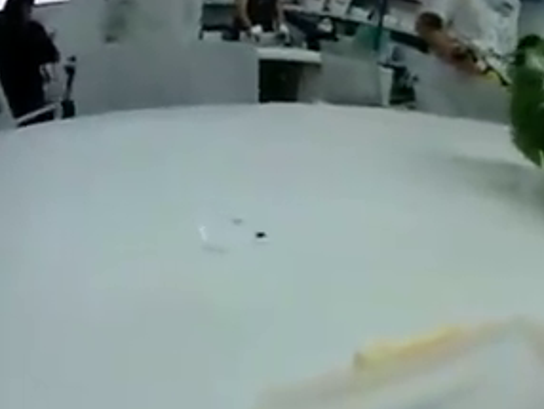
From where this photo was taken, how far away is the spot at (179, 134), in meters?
~0.688 m.
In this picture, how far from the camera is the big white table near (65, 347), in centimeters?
~23.6 cm.
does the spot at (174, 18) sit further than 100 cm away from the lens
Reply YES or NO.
YES.
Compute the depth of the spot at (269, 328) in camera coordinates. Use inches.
~10.6 in.
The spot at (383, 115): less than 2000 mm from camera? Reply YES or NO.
YES.
